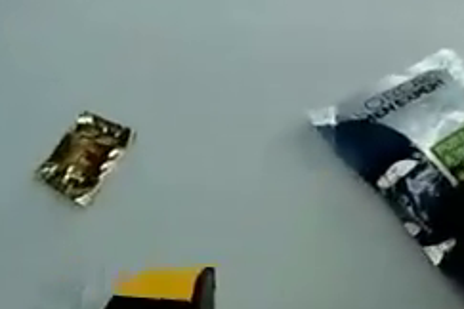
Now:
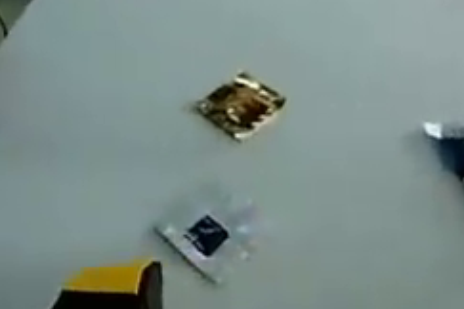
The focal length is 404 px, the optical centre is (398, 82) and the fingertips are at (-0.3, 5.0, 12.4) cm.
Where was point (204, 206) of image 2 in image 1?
out of view
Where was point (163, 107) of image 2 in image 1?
[10, 183]
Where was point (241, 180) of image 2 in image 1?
[91, 262]
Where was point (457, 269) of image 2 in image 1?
out of view
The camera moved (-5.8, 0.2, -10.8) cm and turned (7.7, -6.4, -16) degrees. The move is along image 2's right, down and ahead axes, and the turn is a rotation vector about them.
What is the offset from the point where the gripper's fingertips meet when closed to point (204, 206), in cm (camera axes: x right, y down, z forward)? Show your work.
Match in image 1: out of view, so can't triangulate
Depth ≈ 23.8 cm
Right of the camera ≈ -12.9 cm
Down from the camera ≈ 8.3 cm
From the fingertips = (right, down, depth) - fingertips = (-12.9, 8.3, 23.8) - (-0.3, 5.0, 12.4) = (-12.6, 3.3, 11.4) cm
Between the fingers? no
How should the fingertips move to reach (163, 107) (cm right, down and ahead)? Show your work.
Match in image 1: (10, 183)
Lens distortion: too large to triangulate
Depth ≈ 30.3 cm
Right of the camera ≈ -20.1 cm
Down from the camera ≈ 2.2 cm
From the fingertips = (right, down, depth) - fingertips = (-20.1, 2.2, 30.3) - (-0.3, 5.0, 12.4) = (-19.8, -2.8, 17.9) cm
Between the fingers? no
